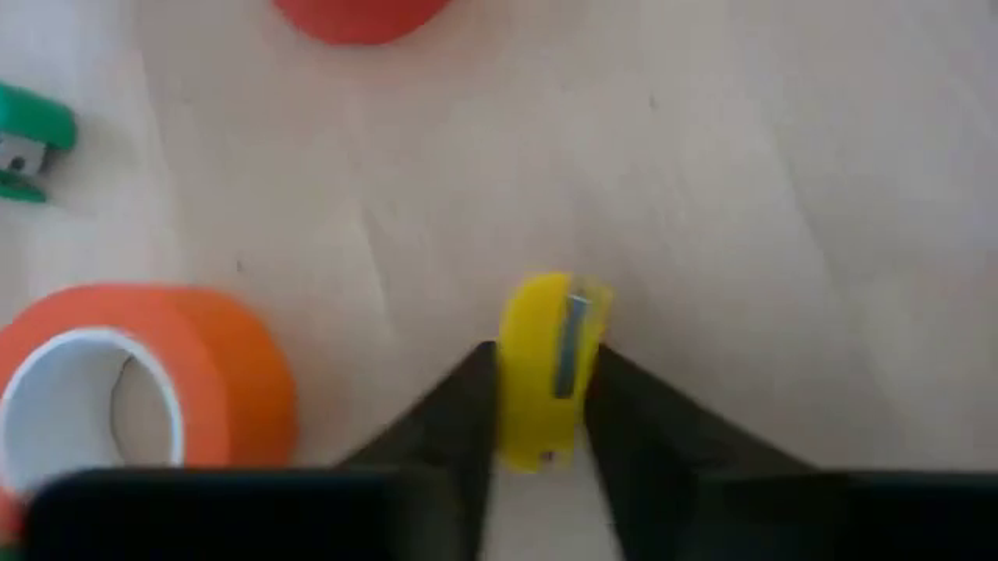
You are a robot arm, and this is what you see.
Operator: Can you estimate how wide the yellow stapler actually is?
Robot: Around 0.018 m across.
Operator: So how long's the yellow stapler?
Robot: around 0.040 m
